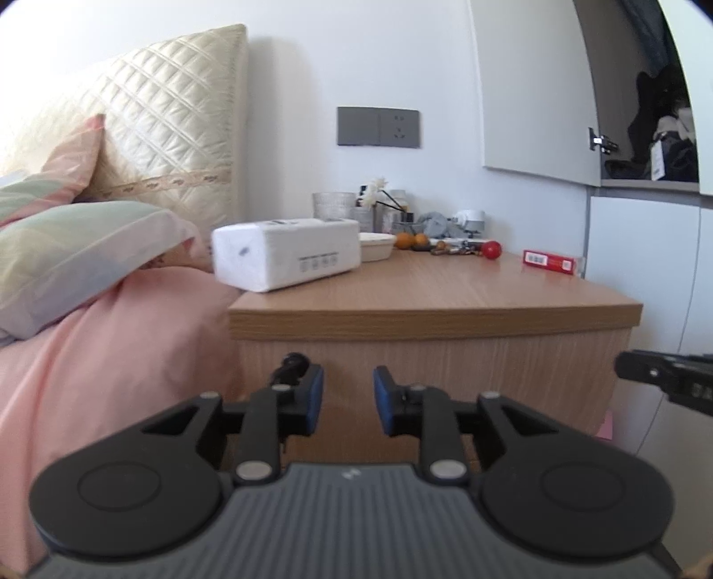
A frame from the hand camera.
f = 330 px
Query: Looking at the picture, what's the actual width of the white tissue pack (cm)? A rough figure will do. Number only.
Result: 6
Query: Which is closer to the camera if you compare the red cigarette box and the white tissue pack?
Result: white tissue pack
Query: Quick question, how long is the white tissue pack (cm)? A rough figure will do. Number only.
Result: 16
